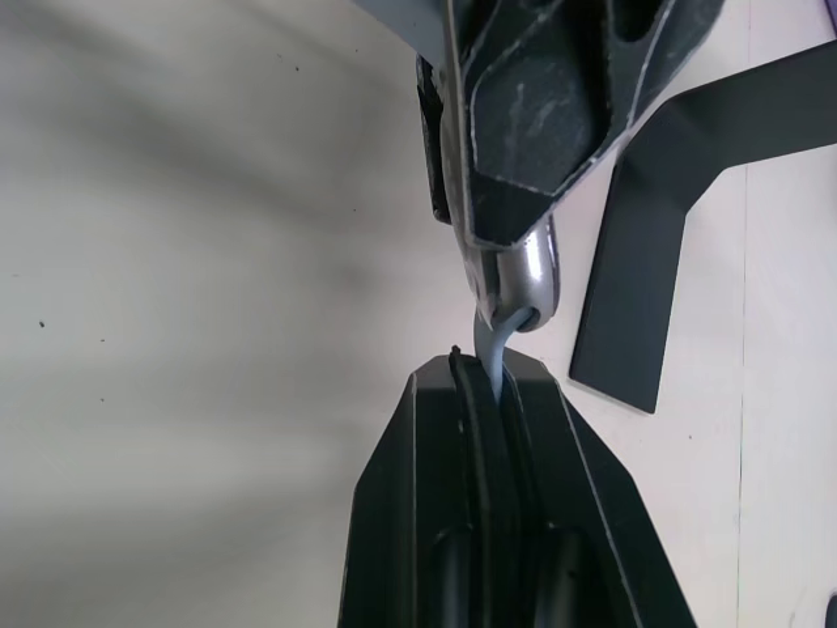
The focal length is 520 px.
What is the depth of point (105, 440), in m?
0.101
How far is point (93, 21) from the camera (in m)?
0.101
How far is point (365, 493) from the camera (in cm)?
6.4
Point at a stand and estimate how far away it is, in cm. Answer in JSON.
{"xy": [679, 195], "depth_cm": 22.8}
